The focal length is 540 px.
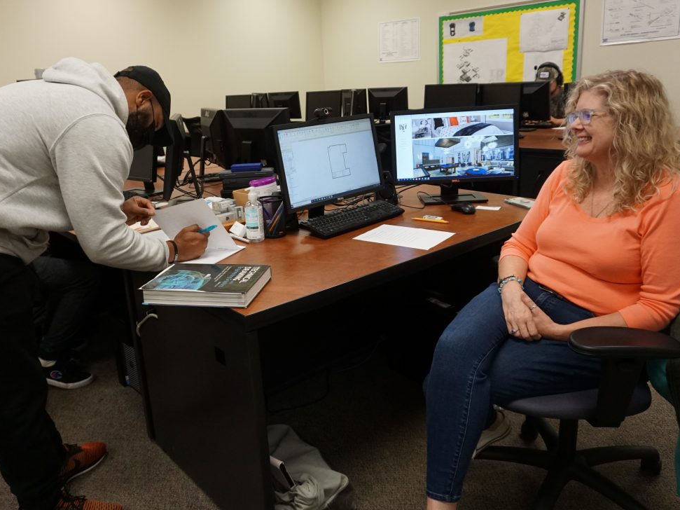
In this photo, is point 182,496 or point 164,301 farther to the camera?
point 182,496

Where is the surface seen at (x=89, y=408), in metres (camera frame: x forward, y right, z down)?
(2.24, -1.03, 0.63)

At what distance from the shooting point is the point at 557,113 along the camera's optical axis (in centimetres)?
478

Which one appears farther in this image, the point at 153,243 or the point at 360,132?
the point at 360,132

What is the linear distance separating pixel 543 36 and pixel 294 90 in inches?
121

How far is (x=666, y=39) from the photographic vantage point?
4.54 metres

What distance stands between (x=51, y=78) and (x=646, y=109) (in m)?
1.50

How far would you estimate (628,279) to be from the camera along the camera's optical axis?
1.36 m

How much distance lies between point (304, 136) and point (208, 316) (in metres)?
0.80

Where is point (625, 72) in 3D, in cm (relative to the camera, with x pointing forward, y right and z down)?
(140, 74, -47)

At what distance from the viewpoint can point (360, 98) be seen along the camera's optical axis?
16.3 ft

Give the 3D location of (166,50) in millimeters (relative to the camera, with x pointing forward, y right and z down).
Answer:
(5682, -1818, -2144)

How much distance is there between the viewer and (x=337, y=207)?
2.40 meters

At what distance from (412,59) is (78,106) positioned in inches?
219

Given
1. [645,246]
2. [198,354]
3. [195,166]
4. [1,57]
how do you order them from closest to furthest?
1. [645,246]
2. [198,354]
3. [195,166]
4. [1,57]

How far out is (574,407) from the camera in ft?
4.18

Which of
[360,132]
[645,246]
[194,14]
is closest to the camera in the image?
[645,246]

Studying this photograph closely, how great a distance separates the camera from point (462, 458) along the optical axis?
4.45ft

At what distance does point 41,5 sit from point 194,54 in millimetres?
1523

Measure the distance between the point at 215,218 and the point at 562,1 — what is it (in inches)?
186

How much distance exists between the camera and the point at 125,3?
17.5 feet

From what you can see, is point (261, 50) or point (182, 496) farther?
point (261, 50)

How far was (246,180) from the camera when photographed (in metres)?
2.62
